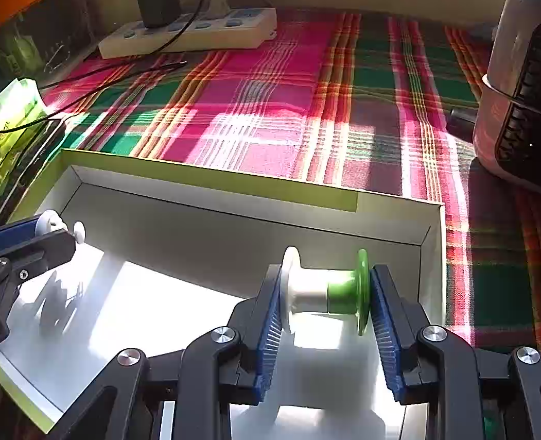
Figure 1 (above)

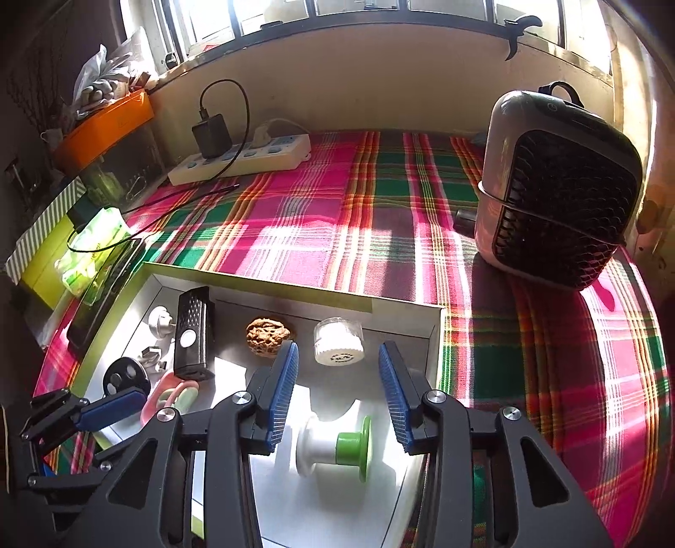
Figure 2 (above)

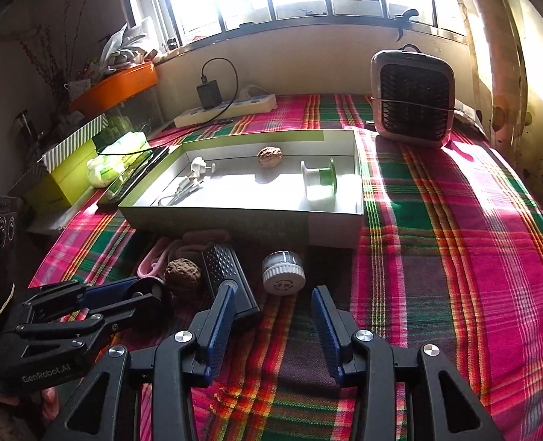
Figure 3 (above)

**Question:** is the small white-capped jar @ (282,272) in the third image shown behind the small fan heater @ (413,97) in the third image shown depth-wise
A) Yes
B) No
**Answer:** B

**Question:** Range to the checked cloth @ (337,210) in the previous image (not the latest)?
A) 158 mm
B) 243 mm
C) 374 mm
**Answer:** B

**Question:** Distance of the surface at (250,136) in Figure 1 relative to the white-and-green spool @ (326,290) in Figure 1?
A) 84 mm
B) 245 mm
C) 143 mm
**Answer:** C

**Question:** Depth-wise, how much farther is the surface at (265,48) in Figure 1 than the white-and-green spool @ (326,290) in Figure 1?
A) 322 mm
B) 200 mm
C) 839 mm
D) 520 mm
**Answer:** B

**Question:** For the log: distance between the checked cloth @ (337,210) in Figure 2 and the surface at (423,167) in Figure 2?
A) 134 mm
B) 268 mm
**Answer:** A

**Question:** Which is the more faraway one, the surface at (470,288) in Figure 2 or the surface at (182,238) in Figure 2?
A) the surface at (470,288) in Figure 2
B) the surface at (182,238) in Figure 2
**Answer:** B

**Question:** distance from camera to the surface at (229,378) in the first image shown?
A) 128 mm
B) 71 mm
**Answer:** B

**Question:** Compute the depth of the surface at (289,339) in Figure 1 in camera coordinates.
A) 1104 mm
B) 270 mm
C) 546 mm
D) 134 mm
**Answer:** D

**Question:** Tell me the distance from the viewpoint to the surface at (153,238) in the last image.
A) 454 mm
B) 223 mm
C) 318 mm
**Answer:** B

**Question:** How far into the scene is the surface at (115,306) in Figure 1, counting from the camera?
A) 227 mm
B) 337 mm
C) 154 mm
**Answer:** C

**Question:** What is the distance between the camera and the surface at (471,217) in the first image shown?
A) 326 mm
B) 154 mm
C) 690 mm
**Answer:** B

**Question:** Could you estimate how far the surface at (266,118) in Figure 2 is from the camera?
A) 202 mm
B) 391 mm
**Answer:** B

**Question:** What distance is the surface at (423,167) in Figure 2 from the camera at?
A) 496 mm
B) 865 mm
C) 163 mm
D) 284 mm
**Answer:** D

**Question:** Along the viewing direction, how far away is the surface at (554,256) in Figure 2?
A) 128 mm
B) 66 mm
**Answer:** A

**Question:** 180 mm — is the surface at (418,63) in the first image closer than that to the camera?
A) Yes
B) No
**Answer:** B

